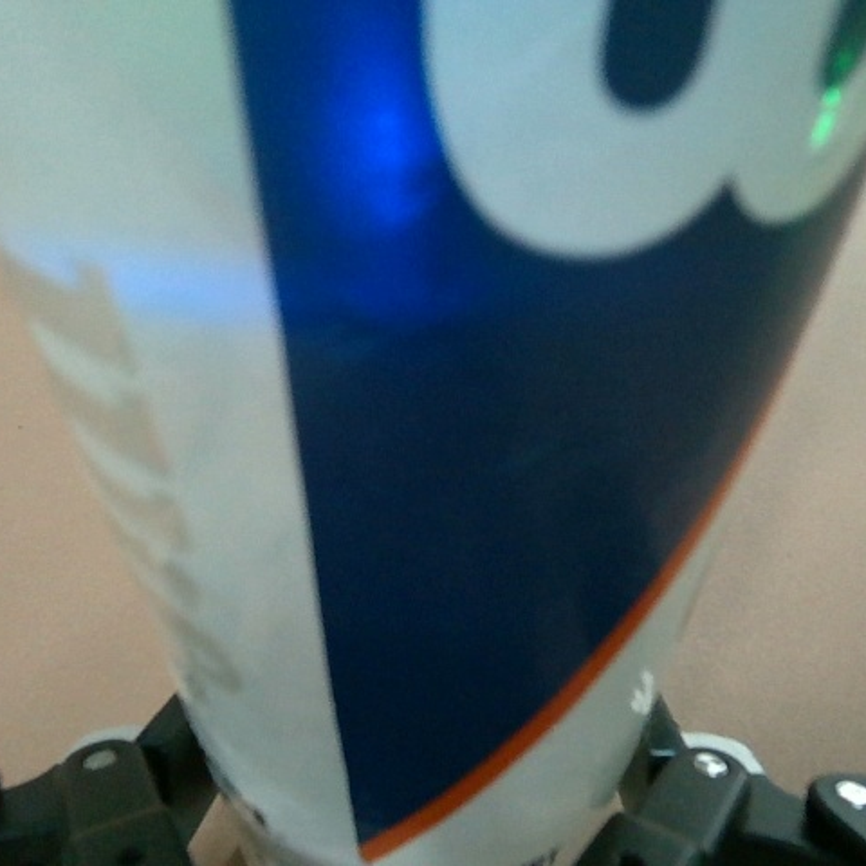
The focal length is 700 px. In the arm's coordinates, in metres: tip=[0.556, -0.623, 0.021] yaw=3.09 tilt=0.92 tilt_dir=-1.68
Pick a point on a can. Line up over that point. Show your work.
Can: at (484, 396)
Spot straight below the gripper: (427, 705)
Gap right in the picture ≈ 0.005 m
Gap up in the picture ≈ -0.016 m, after correcting for the viewing angle (in raw pixels, the point is above the landing spot)
Picture right, in the arm's axes = (cos(yaw), sin(yaw)) = (cos(3.09), sin(3.09)) = (-0.999, 0.052)
Picture up, in the arm's axes = (-sin(yaw), cos(yaw)) = (-0.052, -0.999)
Move = gap right × picture right + gap up × picture up = 0.005 × (-0.999, 0.052) + (-0.016) × (-0.052, -0.999) = (-0.004, 0.016) m
Goal = tip + move = (0.556, -0.623) + (-0.004, 0.016) = (0.552, -0.607) m
Distance to move = √((-0.004)² + 0.016²) = 0.016 m
Already lined up (within 0.02 m)? 0.016 < 0.02, so yes
